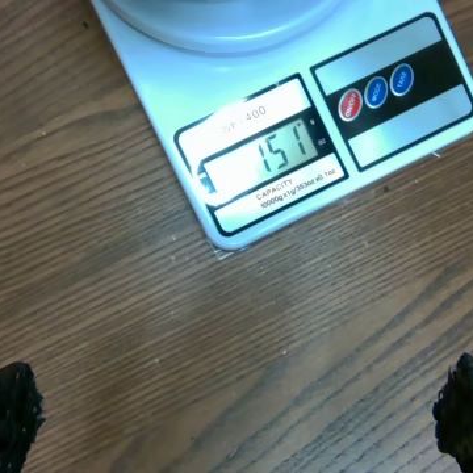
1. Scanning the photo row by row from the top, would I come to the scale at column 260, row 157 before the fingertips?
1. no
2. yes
2
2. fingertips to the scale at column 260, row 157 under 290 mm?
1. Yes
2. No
1
